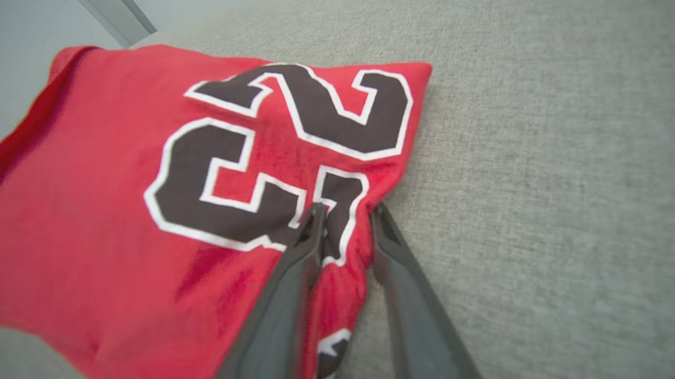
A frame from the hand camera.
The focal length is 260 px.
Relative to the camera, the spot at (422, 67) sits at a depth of 11 centimeters.
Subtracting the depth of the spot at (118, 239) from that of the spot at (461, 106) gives 2 centimeters.
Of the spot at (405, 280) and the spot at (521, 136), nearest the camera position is the spot at (405, 280).
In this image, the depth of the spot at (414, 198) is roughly 9 centimeters.
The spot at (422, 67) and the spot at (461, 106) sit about 2 centimeters from each other.
